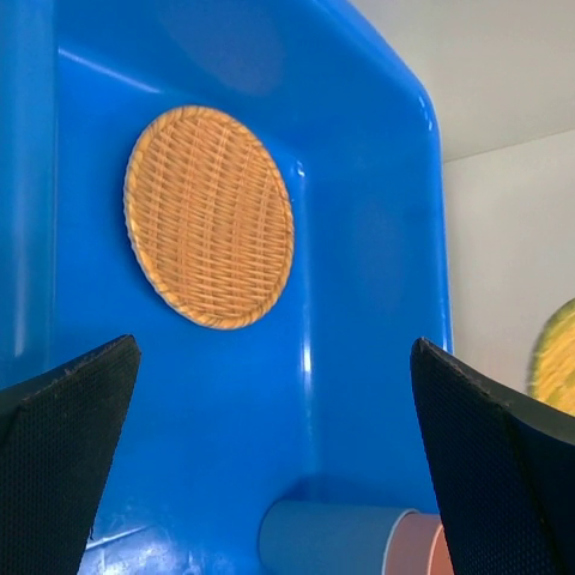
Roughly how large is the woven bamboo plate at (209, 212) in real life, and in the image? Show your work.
Physical span: about 17.3 cm
Edges: (173, 110), (245, 325)
Apparent span = sqrt((245 - 173)^2 + (325 - 110)^2) = 227 px
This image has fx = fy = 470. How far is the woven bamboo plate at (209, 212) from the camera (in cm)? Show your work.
Distance = focal length * physical span / apparent span = 470 * 17.3 / 227 = 35.8 cm
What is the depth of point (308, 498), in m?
0.46
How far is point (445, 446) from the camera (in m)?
0.11
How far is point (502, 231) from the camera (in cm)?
80.0
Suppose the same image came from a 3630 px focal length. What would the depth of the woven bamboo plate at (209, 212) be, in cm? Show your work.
Distance = focal length * physical span / apparent span = 3630 * 17.3 / 227 = 276.6 cm
